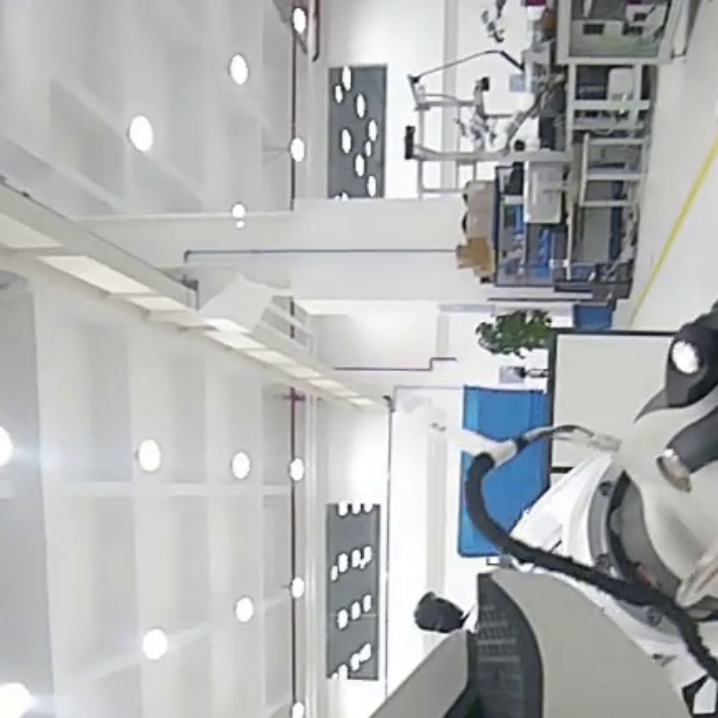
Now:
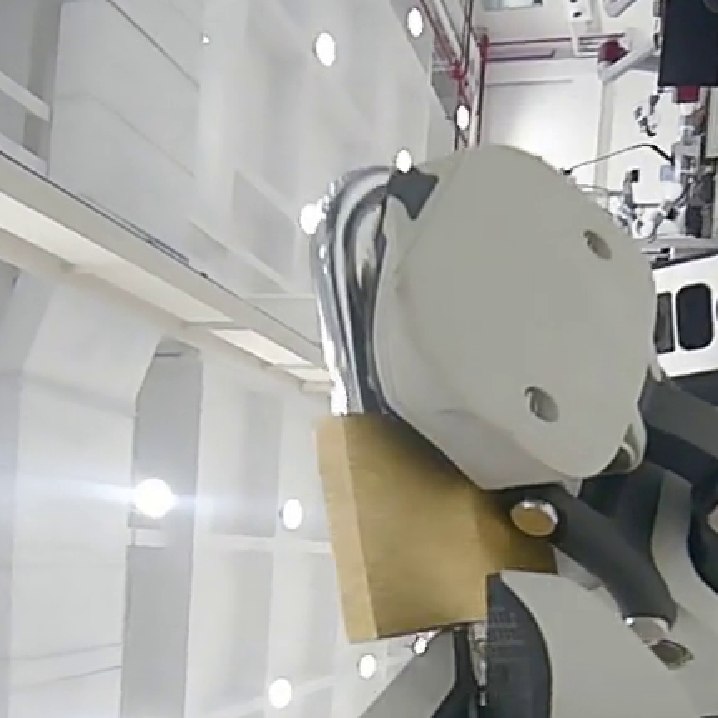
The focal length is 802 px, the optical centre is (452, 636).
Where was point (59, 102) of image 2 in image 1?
out of view
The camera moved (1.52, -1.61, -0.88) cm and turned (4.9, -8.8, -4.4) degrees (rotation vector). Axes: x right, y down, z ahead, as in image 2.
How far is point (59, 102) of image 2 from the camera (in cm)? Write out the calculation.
Match in image 1: out of view, so can't triangulate
Depth by eye ≈ 361.9 cm
